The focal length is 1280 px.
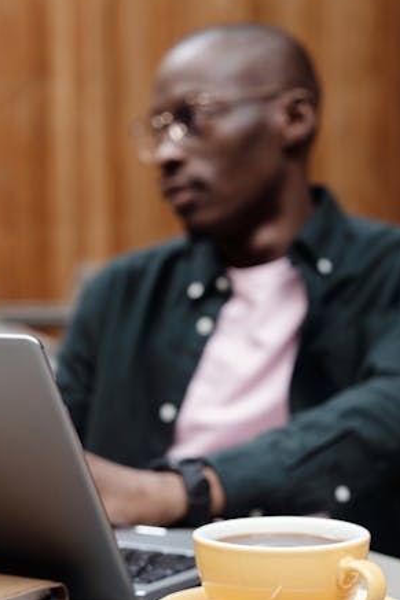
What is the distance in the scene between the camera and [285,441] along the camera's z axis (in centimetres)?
137

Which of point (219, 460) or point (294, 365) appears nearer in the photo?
point (219, 460)

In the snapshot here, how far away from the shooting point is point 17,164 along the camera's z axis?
5.24 m

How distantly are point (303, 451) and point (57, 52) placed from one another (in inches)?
162

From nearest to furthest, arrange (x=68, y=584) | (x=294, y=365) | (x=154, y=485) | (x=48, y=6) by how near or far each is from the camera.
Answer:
(x=68, y=584), (x=154, y=485), (x=294, y=365), (x=48, y=6)

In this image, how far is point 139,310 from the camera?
71.9 inches

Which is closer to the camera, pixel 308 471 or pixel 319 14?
pixel 308 471

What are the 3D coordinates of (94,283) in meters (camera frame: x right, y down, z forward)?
(-0.16, -0.02, 1.89)

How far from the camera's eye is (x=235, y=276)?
1818 millimetres

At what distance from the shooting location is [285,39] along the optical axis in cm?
182

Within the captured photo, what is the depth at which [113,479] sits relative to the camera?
1.15 metres

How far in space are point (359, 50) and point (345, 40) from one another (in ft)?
0.25

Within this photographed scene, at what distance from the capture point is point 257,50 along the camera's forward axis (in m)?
1.78

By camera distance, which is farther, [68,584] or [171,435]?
[171,435]

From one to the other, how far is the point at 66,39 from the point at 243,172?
12.1 feet

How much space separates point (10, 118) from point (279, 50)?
3558 millimetres

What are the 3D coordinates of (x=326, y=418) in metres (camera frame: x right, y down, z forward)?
(0.14, 0.13, 1.41)

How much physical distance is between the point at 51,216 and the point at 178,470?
13.6 feet

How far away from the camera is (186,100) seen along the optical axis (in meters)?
1.72

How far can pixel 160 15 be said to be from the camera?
539 centimetres

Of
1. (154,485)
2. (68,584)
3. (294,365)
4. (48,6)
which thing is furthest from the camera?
(48,6)

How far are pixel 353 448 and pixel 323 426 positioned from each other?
0.04 metres

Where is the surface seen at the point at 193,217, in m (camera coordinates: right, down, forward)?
(-0.01, -0.11, 1.72)
